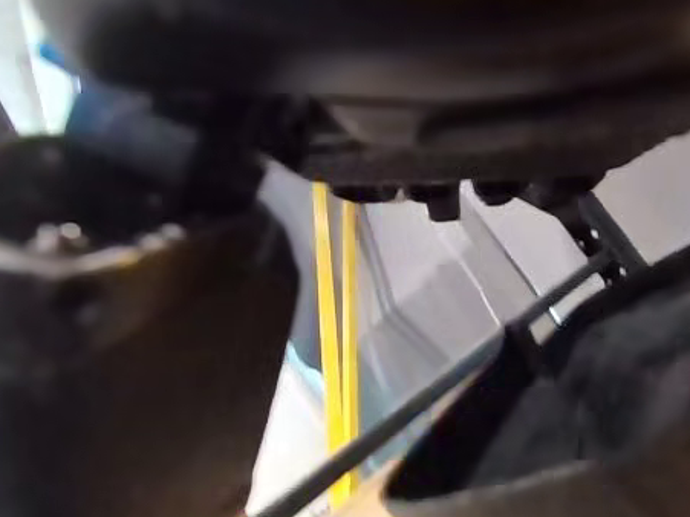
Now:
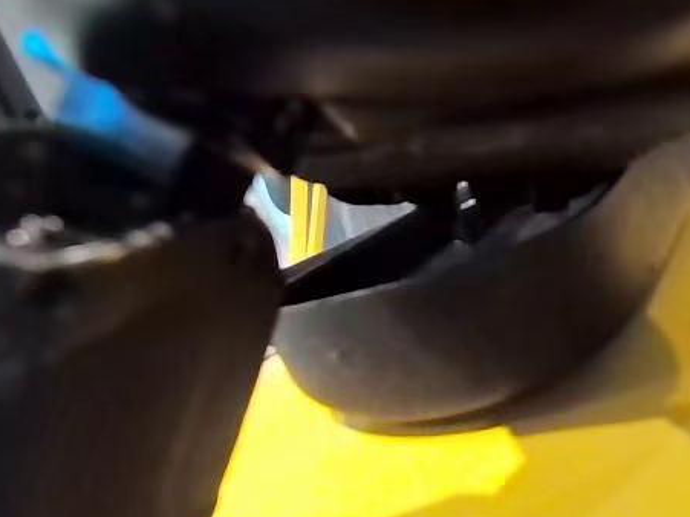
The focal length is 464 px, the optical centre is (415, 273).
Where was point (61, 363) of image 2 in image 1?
on the gripper
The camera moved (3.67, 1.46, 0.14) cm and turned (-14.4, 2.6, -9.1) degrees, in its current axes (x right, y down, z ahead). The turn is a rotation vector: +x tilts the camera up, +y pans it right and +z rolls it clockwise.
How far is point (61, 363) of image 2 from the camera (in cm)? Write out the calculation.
Match in image 1: it moves with the camera, so can't triangulate
Depth ≈ 4.6 cm
